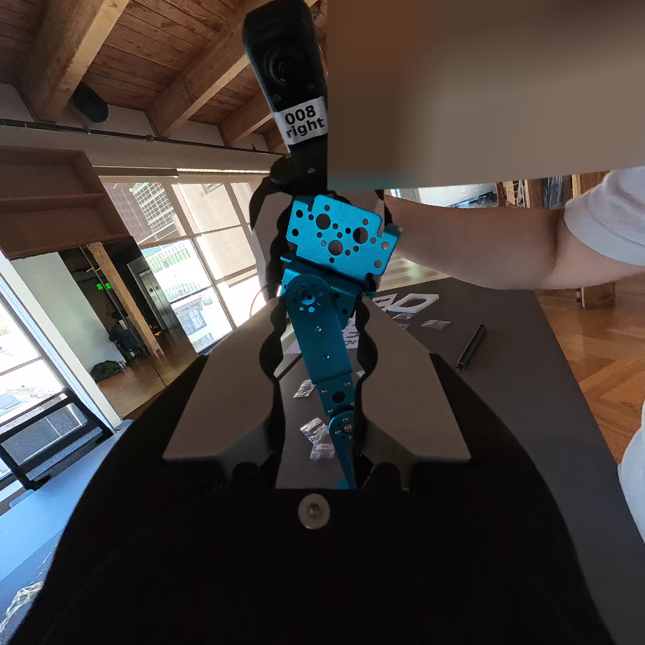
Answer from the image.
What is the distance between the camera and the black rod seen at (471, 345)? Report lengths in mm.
About 533 mm.
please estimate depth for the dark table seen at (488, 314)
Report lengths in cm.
About 65.3 cm.
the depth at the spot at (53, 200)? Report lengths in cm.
About 235.2 cm.
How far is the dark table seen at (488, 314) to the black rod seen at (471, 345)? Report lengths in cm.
About 17.4 cm.
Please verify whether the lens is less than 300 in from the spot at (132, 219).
Yes.
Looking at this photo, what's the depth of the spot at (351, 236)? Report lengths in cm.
About 13.7 cm.
